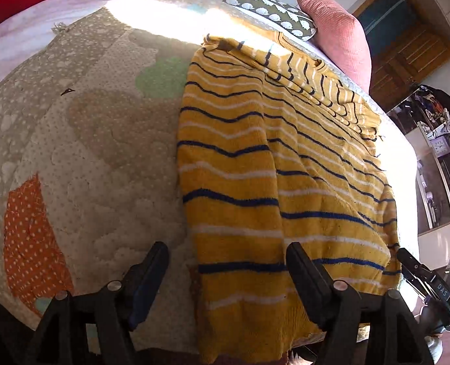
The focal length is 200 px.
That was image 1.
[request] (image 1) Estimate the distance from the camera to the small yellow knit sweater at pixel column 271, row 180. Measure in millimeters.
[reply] 134 mm
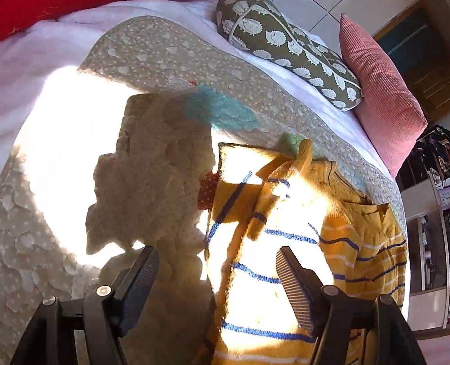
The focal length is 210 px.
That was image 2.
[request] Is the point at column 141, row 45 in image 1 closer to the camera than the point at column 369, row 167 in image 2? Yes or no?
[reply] Yes
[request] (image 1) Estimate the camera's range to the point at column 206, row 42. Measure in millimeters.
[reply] 235 mm
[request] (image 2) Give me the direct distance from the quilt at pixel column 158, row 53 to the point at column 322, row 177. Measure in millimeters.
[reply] 261 mm
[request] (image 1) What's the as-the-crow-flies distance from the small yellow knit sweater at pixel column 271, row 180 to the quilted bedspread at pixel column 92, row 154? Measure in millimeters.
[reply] 120 mm
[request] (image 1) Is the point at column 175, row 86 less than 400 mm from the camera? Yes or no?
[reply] Yes
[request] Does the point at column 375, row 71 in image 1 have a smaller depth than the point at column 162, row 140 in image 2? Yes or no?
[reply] No
